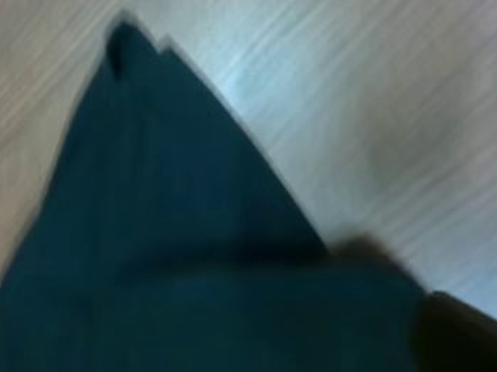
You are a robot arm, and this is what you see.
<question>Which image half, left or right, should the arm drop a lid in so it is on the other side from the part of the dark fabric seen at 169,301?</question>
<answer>right</answer>
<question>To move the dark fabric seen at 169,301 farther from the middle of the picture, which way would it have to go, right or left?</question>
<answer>left</answer>
